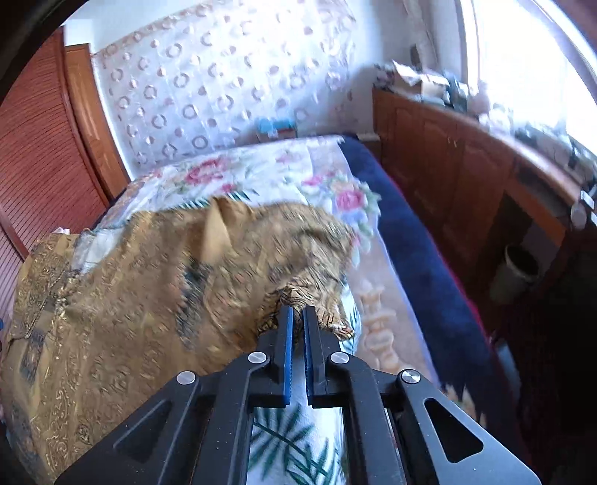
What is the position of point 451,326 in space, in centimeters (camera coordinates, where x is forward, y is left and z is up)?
(32.3, -26.9, -12.6)

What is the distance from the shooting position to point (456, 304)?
35.2cm

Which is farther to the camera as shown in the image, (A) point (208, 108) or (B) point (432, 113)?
(A) point (208, 108)

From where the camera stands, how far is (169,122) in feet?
5.015

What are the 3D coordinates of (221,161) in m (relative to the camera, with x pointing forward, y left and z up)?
(1.095, 0.396, 0.484)

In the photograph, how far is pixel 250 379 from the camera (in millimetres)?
65

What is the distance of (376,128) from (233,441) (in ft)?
6.856

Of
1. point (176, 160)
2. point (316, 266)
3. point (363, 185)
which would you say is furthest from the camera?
point (176, 160)

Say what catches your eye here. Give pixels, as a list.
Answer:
- gold garment [149, 284]

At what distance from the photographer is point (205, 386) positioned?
0.207 ft

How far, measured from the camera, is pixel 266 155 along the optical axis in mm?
1066

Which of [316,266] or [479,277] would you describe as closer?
[316,266]

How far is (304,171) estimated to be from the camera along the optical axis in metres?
0.878

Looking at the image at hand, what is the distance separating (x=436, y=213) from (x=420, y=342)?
104.2 centimetres

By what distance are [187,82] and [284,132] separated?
94.9 cm

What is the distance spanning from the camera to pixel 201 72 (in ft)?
4.191

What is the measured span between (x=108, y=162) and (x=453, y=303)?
8.399ft

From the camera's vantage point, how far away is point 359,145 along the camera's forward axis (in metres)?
1.058
